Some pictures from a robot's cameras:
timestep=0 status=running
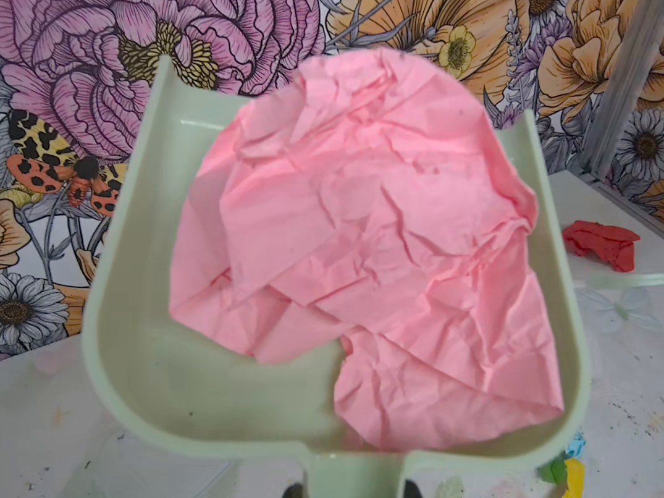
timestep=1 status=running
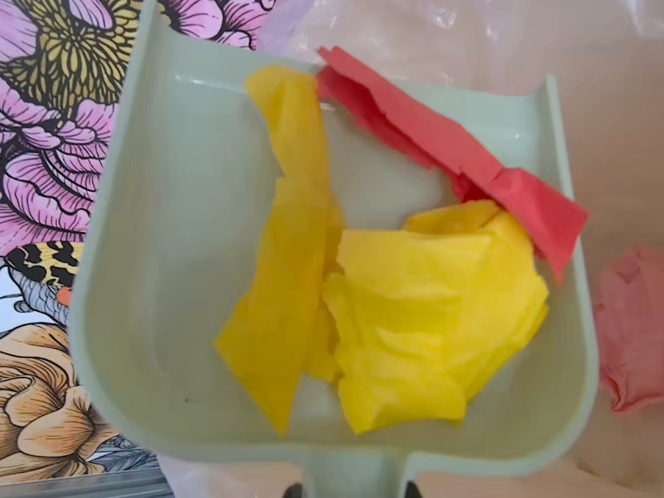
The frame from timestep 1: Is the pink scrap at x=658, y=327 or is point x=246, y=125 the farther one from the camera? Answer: The pink scrap at x=658, y=327.
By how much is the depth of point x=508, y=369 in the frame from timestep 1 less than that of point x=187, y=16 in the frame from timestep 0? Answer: 0.346 m.
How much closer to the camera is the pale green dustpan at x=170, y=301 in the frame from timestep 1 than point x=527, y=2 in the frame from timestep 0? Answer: 0.473 m.
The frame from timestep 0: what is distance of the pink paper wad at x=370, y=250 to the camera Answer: 0.125 m.
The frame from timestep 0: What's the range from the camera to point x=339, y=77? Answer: 0.132 m.
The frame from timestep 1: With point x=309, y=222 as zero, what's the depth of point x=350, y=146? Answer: 0.024 m.
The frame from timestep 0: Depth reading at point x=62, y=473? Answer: 0.475 m.
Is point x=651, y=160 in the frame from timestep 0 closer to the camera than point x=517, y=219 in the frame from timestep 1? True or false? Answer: False.
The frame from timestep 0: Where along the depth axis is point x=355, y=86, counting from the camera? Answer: 0.132 m.
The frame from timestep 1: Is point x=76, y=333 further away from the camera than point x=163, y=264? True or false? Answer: False.
